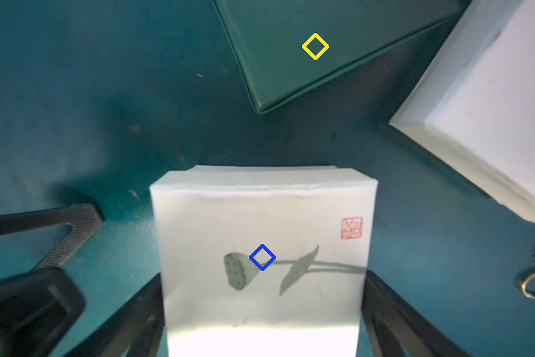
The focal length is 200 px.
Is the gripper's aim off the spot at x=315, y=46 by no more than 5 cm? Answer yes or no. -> No.
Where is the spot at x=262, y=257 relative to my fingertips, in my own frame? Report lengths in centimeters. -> 0.1 cm right, 2.5 cm up and 0.4 cm back.
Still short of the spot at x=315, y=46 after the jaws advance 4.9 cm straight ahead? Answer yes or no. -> No.
